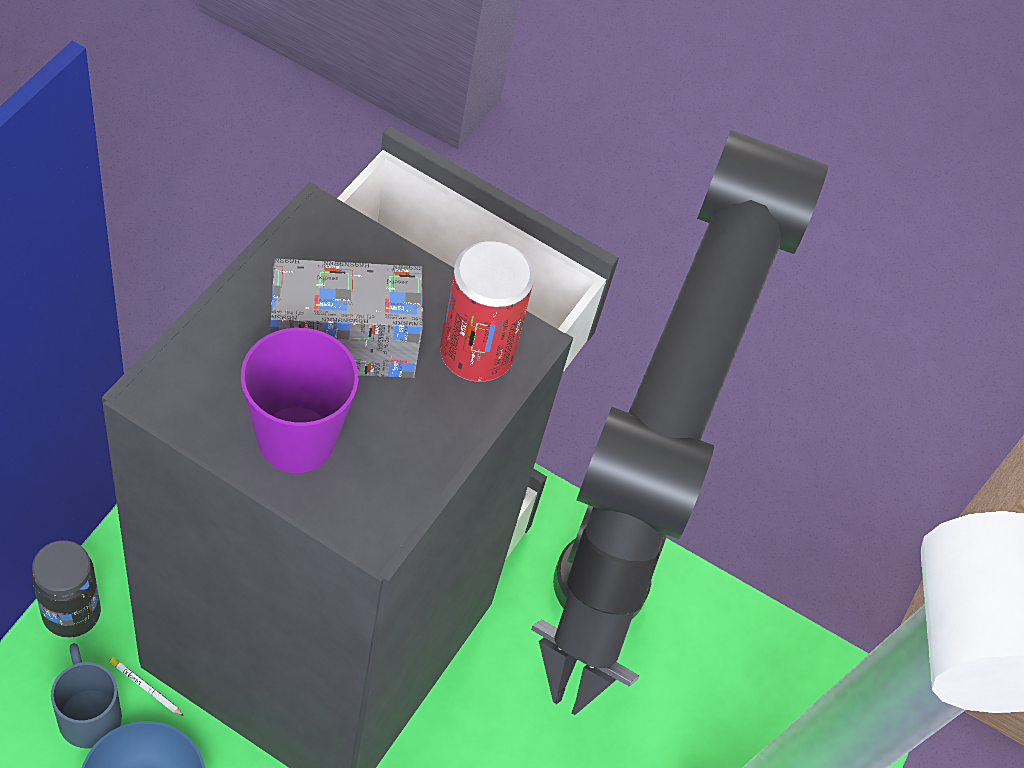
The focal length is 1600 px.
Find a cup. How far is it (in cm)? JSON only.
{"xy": [298, 392], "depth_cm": 133.5}
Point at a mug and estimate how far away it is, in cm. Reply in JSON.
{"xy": [85, 701], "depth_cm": 177.0}
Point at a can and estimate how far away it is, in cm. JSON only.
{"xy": [485, 310], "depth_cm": 130.0}
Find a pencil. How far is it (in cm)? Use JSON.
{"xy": [145, 686], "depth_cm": 178.5}
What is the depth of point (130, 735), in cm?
173.3
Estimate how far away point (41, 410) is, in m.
2.278
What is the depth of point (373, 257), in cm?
145.0
